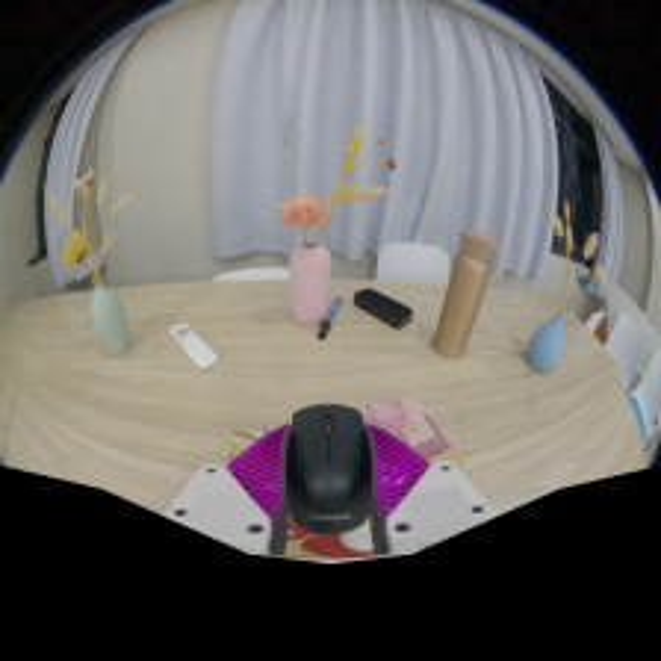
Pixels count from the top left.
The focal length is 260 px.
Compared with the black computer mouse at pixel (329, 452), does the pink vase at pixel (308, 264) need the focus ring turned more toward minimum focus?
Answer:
No
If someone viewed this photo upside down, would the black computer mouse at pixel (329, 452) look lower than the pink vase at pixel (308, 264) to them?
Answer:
No
